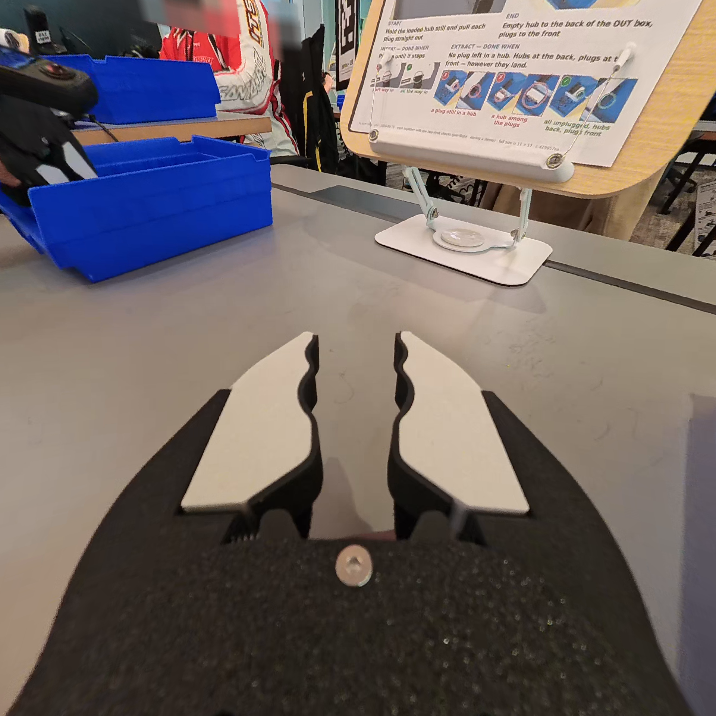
| less depth (the spot at pixel (360, 572) vs the bench at (387, 310)) | the spot at pixel (360, 572) |
| the spot at pixel (652, 571) camera range | 15.2 centimetres |
| the spot at pixel (103, 386) camera range | 23.5 centimetres |
| camera-to-spot at pixel (577, 437) distance | 20.9 centimetres |
| the spot at pixel (283, 455) vs the spot at pixel (571, 221) closest | the spot at pixel (283, 455) |
